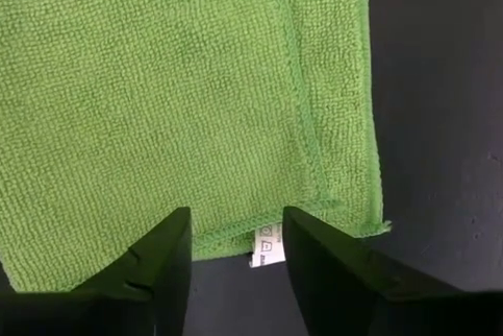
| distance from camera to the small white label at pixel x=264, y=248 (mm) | 147 |
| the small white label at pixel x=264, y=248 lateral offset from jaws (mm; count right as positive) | +16 |
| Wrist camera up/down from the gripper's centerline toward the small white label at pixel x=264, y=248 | down |
